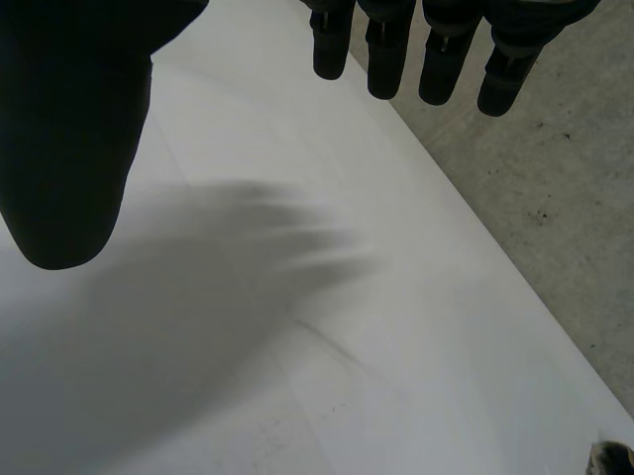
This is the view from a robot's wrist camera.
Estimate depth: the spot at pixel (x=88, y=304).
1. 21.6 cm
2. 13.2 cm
2. 13.2 cm
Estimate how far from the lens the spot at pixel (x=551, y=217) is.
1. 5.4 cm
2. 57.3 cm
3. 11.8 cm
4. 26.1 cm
2. 57.3 cm
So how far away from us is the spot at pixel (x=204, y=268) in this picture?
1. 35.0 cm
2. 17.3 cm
2. 17.3 cm
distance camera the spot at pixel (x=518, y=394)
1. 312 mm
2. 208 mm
1. 312 mm
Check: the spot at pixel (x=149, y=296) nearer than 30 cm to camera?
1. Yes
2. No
1. Yes
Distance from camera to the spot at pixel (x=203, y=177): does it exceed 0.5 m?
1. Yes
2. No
2. No
